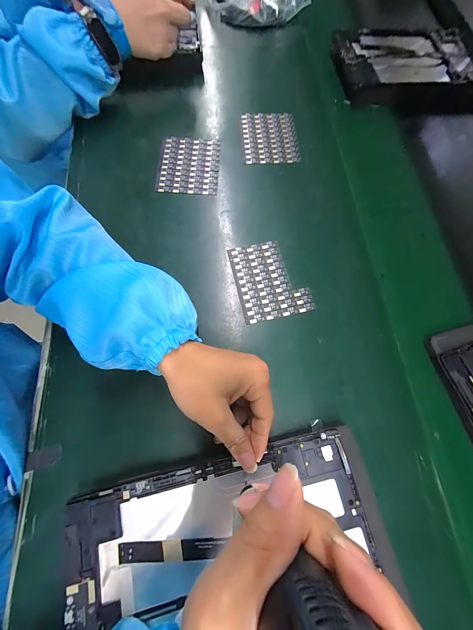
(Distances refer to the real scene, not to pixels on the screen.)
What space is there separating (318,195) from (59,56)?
363 mm

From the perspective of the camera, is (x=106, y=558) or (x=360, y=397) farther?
(x=360, y=397)

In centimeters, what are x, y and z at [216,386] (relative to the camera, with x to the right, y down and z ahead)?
(-1.6, 5.6, 19.4)

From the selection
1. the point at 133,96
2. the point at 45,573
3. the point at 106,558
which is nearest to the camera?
the point at 106,558

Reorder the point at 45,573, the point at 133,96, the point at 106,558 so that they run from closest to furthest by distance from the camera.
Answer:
1. the point at 106,558
2. the point at 45,573
3. the point at 133,96

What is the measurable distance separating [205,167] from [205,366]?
0.967 ft

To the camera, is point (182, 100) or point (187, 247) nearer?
point (187, 247)

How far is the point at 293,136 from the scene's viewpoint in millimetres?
382

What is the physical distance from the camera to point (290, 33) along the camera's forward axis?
497 mm

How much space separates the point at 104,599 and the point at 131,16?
0.65 metres

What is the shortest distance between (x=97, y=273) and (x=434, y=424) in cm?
36.2

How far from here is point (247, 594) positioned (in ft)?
0.29

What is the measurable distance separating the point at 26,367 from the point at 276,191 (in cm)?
37.0

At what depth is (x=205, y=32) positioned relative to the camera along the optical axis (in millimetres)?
454

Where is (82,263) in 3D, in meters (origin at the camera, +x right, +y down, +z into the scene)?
(-0.134, -0.045, 0.216)

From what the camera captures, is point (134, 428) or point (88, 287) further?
point (134, 428)

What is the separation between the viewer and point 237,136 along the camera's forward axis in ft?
1.23

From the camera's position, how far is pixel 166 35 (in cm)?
35.1

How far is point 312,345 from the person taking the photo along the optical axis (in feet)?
0.92

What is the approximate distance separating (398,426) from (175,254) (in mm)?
322

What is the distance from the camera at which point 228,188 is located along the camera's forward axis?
0.34 m

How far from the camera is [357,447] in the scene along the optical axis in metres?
0.25

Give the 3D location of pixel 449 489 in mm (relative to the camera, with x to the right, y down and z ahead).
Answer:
(204, 167, 238)
